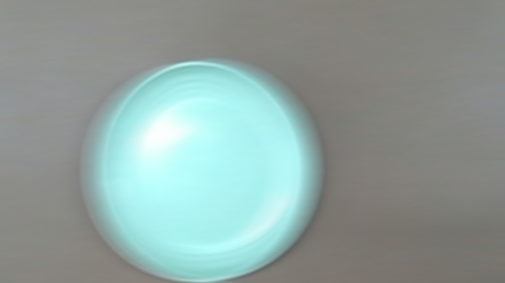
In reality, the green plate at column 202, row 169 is 201 mm wide.
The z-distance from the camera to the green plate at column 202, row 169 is 608 mm.
